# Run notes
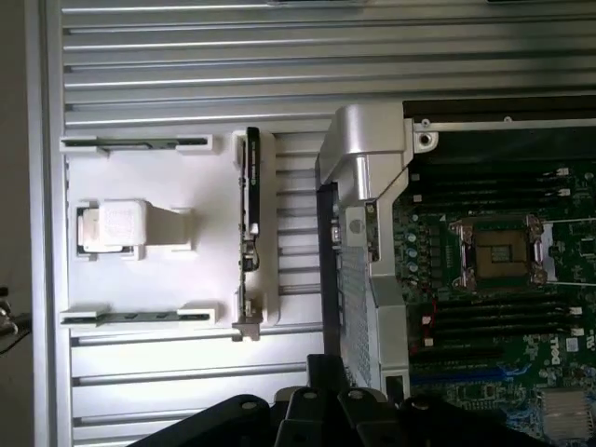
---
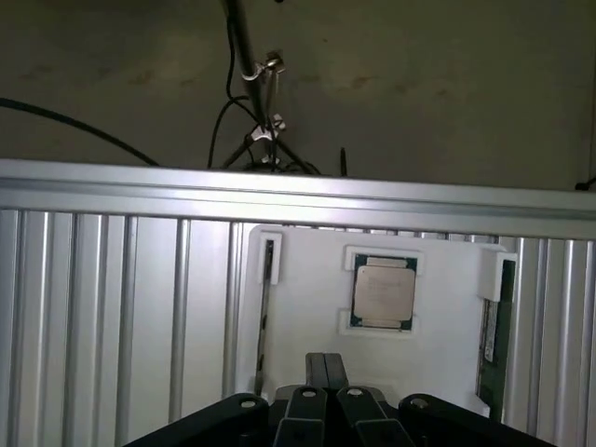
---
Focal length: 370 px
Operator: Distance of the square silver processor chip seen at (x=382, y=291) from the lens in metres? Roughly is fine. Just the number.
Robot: 0.26
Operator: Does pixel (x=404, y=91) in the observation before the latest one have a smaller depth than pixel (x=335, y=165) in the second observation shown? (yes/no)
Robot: yes
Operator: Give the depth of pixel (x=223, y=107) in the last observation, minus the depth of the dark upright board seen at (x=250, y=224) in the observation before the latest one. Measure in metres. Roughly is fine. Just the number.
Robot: 0.83
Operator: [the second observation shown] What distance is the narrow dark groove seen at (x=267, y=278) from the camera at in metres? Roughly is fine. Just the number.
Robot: 0.26
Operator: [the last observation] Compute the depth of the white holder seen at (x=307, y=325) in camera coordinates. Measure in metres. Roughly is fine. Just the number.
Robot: 0.27
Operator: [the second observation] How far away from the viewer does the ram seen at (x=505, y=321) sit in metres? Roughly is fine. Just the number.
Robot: 0.25
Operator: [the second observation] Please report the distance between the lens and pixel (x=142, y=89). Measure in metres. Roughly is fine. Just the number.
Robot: 1.13
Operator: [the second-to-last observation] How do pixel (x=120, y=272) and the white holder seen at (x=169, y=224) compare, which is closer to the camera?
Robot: white holder seen at (x=169, y=224)
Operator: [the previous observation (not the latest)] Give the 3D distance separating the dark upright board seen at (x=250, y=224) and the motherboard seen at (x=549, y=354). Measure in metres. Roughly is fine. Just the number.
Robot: 0.33
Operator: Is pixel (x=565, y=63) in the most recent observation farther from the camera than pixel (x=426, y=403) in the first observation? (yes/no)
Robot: yes
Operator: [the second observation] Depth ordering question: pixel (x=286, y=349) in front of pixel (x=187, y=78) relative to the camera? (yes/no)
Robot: yes
